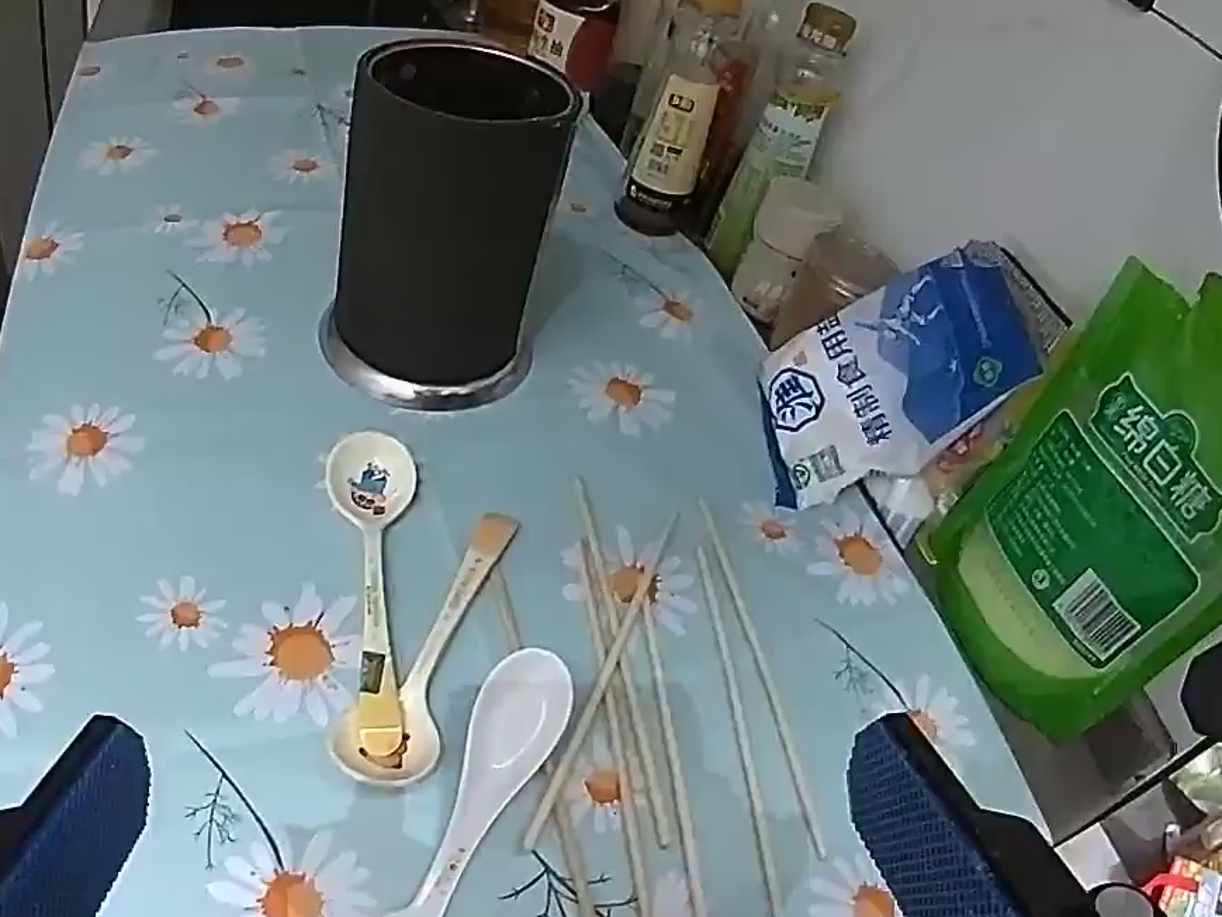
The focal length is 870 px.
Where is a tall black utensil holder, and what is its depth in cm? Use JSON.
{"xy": [460, 130], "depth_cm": 34.3}
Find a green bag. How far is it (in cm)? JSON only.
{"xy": [1179, 447], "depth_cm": 30.4}
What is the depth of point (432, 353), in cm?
43.8
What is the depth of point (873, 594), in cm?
42.4
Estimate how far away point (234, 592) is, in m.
0.36
